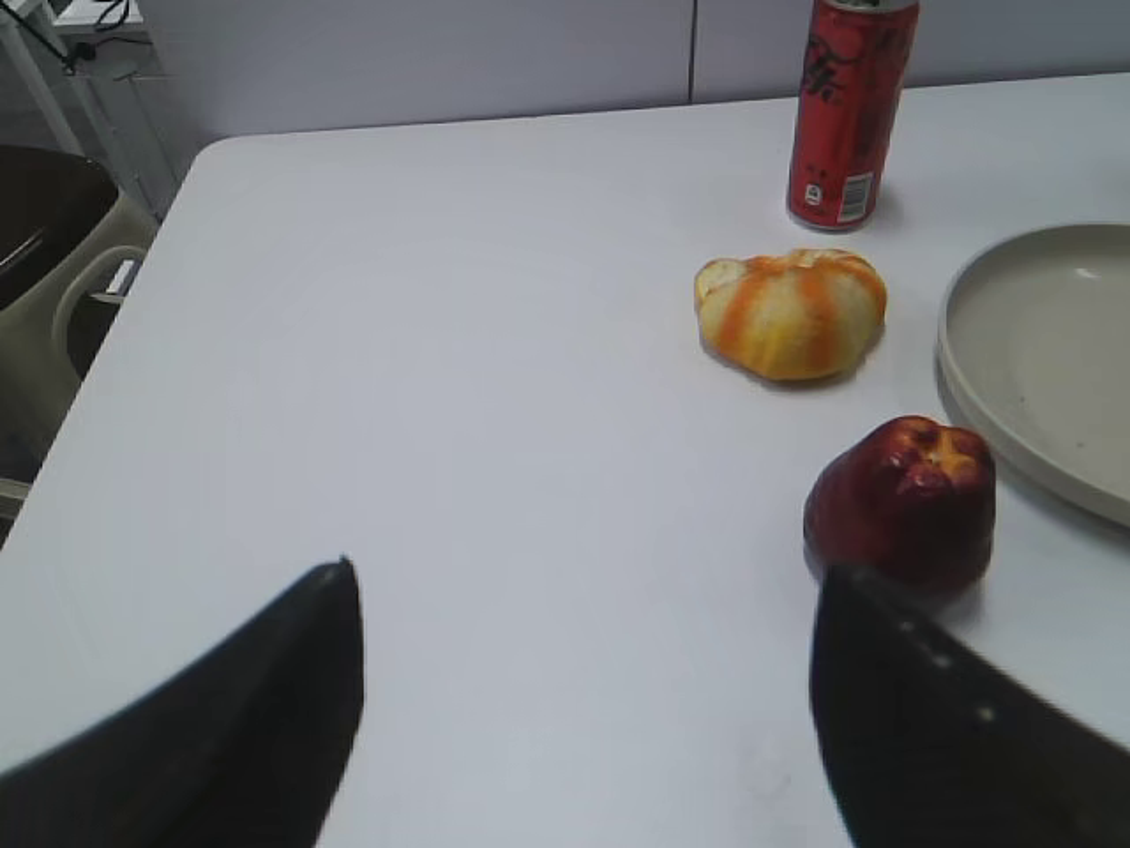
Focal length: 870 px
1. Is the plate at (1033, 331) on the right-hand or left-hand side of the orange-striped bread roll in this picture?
Right
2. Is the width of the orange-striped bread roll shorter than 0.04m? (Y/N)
N
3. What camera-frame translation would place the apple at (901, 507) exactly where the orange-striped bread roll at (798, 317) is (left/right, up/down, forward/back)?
Left 0.010m, then up 0.081m, then forward 0.105m
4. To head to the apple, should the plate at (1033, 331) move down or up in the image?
Down
